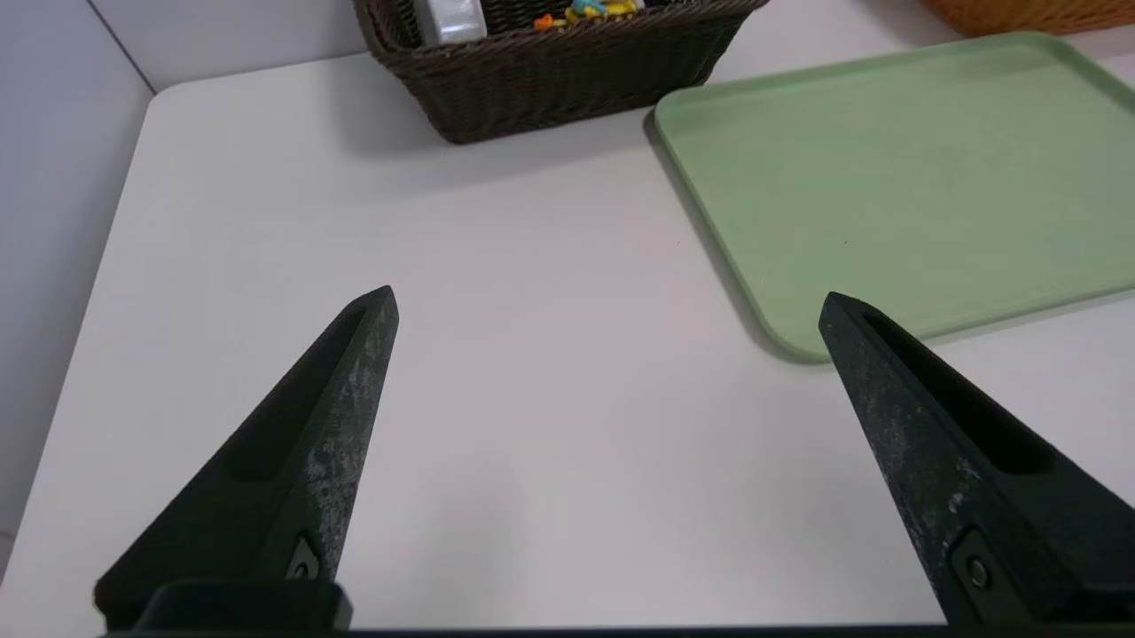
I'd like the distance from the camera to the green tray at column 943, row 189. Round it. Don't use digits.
forty-one centimetres
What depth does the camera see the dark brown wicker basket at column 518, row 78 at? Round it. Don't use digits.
forty-one centimetres
